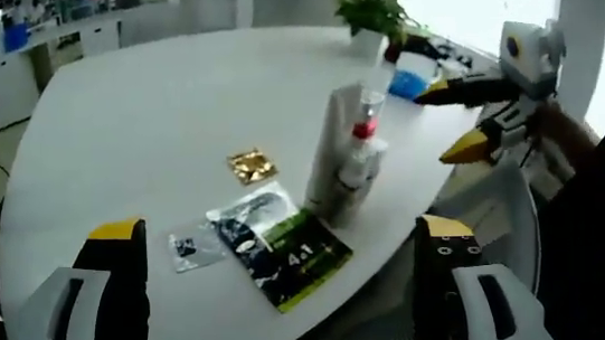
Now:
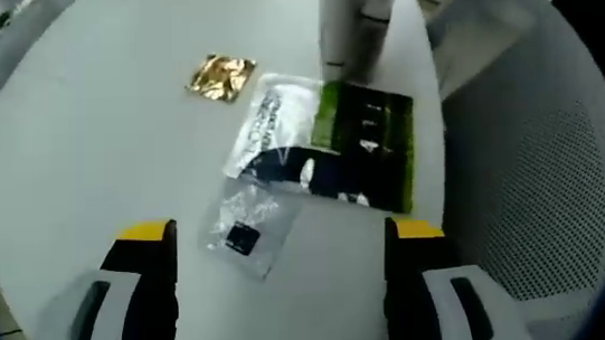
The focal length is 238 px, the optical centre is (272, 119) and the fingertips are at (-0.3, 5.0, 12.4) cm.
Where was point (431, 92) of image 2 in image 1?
[374, 259]
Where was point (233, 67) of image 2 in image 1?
[263, 166]
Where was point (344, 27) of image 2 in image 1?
[322, 178]
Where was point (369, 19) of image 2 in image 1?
[340, 182]
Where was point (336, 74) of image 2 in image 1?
[311, 207]
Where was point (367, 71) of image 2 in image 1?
[334, 217]
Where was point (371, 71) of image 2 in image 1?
[336, 219]
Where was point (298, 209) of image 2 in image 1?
[224, 258]
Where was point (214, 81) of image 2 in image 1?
[245, 166]
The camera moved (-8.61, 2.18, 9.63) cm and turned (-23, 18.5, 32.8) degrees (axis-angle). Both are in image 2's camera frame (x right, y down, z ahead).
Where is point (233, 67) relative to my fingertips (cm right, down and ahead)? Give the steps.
In image 1: (263, 166)
Lens distortion: small
Without the rotation = (263, 166) rotated by (23, -18.5, -32.8) degrees = (187, 94)
Shift in x = 187 - 233 = -46 px
Pixels from centre = 187 - 272 = -85 px
Depth = (focal length × move right - pixels from centre × move ahead) / shift = (238 × (-8.61) - (-85) × 9.63) / (-46) = (-2049.18 - (-818.55)) / (-46) = -1230.63 / (-46) = 26.8 cm
Right of the camera ≈ -4.5 cm
Down from the camera ≈ -6.0 cm
From the fingertips = (right, down, depth) - fingertips = (-4.5, -6.0, 26.8) - (-0.3, 5.0, 12.4) = (-4.2, -11.0, 14.4) cm
Between the fingers? no
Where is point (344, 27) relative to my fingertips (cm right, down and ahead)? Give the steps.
In image 1: (322, 178)
Lens distortion: small
Without the rotation = (322, 178) rotated by (23, -18.5, -32.8) degrees = (244, 71)
Shift in x = 244 - 344 = -100 px
Pixels from centre = 244 - 272 = -28 px
Depth = (focal length × move right - pixels from centre × move ahead) / shift = (238 × (-8.61) - (-28) × 9.63) / (-100) = (-2049.18 - (-269.64)) / (-100) = -1779.54 / (-100) = 17.8 cm
Right of the camera ≈ 5.9 cm
Down from the camera ≈ -7.6 cm
From the fingertips = (right, down, depth) - fingertips = (5.9, -7.6, 17.8) - (-0.3, 5.0, 12.4) = (6.2, -12.6, 5.4) cm
Between the fingers? no
